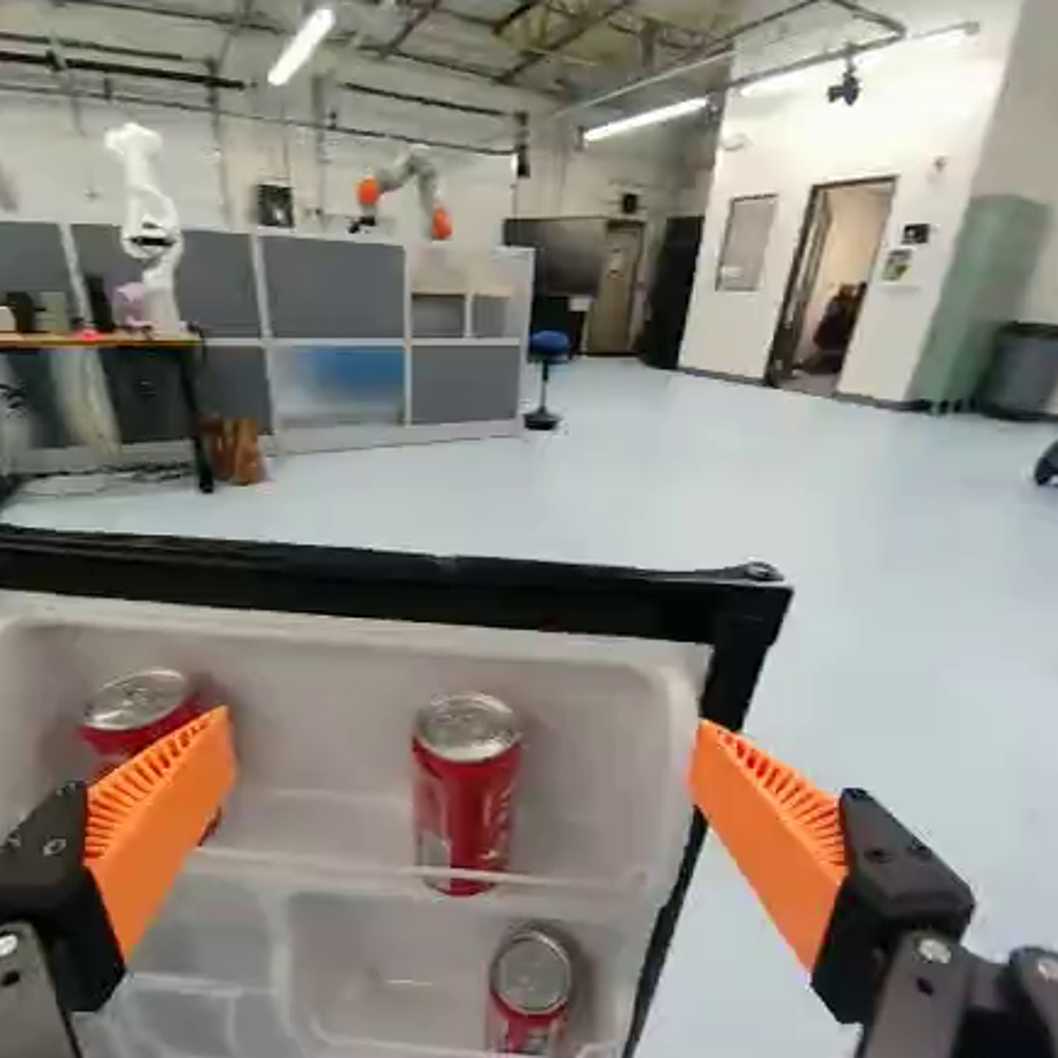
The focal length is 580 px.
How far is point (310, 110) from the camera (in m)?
7.124
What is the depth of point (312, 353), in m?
3.502
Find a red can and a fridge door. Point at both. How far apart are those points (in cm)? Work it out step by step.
Red can: pixel (468, 796), depth ~ 29.1 cm
Fridge door: pixel (395, 580), depth ~ 30.0 cm
Offset in the image plane ~ 11.5 cm
Depth offset = 30.0 - 29.1 = 0.9 cm
Straight-line distance = sqrt(offset in the image plane**2 + depth offset**2) = sqrt(11.5**2 + 0.9**2) = 11.5 cm
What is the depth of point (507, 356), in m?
4.108
